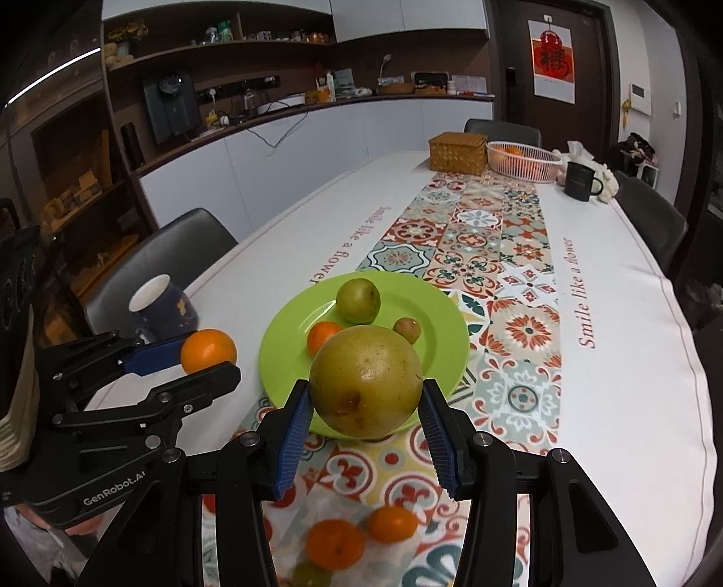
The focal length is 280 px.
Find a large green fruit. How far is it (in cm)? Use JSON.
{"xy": [365, 378], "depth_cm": 9.9}
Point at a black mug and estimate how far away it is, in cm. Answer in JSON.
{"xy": [161, 310], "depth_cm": 29.0}
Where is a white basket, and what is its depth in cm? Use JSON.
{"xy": [538, 165], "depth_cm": 59.3}
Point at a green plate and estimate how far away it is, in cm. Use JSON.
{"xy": [443, 345], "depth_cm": 26.8}
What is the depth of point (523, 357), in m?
0.258
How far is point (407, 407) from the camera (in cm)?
10.6
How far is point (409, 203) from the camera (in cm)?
56.5
